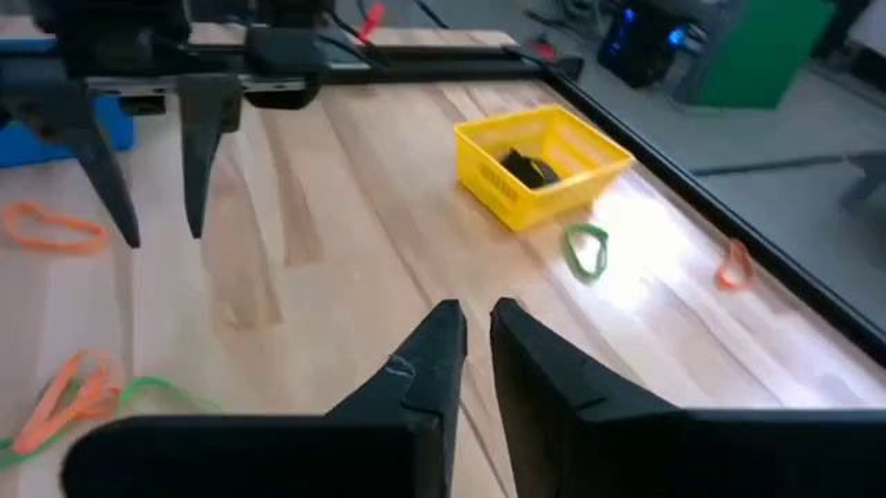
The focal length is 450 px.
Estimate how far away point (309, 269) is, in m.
0.339
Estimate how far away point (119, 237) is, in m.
0.327
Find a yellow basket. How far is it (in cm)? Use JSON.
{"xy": [548, 136], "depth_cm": 50.5}
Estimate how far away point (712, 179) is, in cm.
238.2
